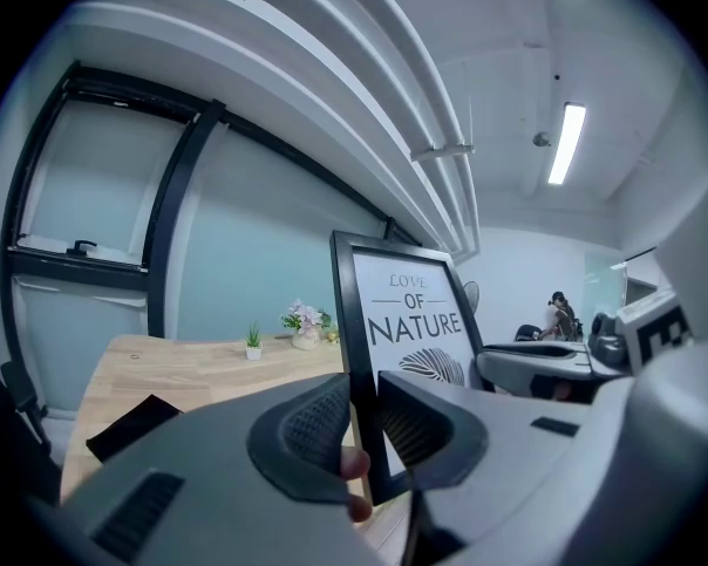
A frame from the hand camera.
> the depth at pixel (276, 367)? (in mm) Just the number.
523
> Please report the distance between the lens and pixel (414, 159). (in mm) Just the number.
1017
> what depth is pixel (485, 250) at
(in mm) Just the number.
2552
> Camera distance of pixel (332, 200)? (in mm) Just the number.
1282
